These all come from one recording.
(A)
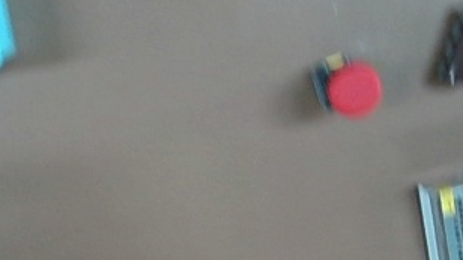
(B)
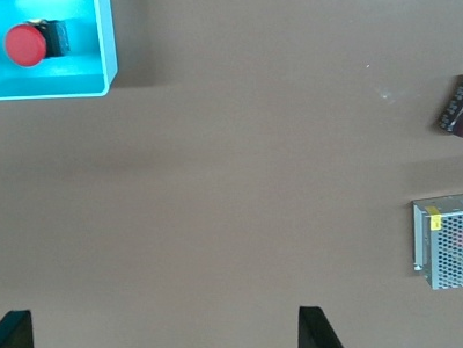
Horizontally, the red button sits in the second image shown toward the left.
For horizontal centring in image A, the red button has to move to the left.
